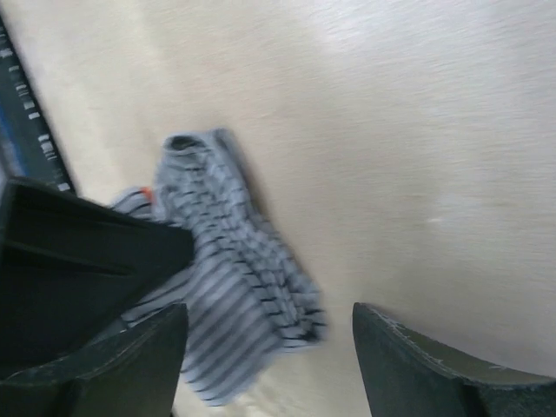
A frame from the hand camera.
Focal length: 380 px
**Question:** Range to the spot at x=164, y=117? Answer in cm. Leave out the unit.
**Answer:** 19.8

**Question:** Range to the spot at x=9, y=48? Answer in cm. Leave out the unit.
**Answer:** 28.7

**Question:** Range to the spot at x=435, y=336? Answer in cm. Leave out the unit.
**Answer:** 13.8

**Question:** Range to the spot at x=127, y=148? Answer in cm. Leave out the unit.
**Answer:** 22.9

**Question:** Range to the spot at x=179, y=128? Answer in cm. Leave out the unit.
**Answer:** 19.3

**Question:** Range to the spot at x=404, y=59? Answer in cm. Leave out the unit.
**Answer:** 11.8

